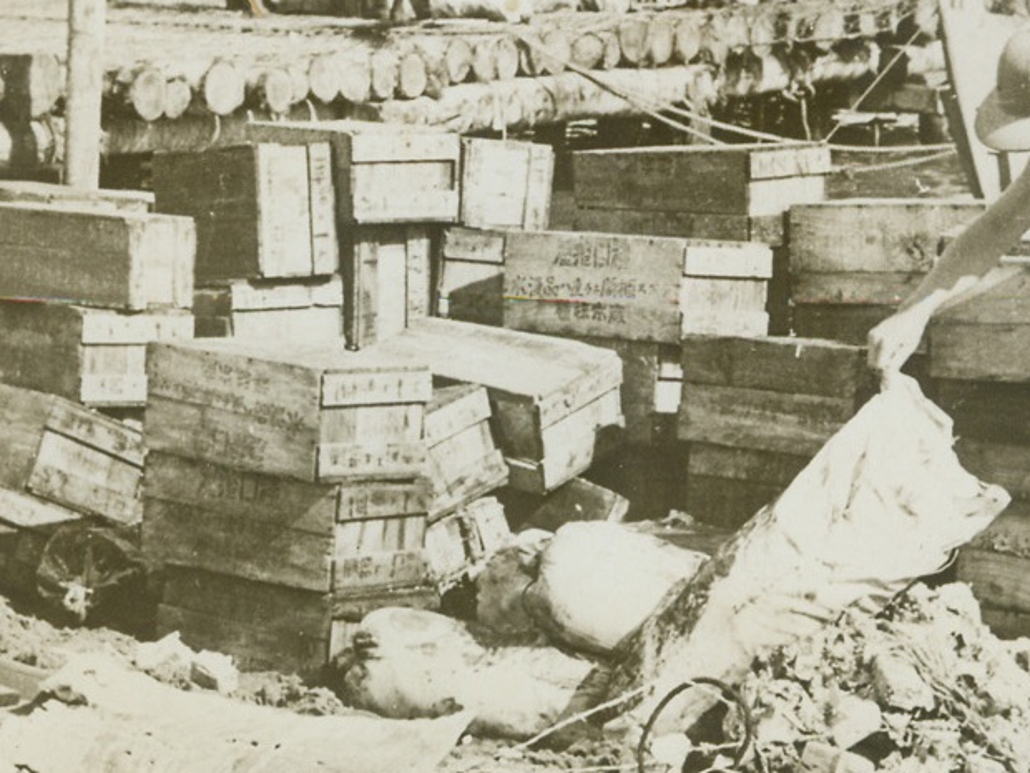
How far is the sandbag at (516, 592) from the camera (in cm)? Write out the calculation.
Edges: (516, 534), (504, 639)
True size: about 35.7 cm
Size in pixels = sqrt((516 - 504)^2 + (639 - 534)^2) = 106 px
Focal length: about 1820 px
Depth = focal length * true size / size in pixels = 1820 * 35.7 / 106 = 613.0 cm
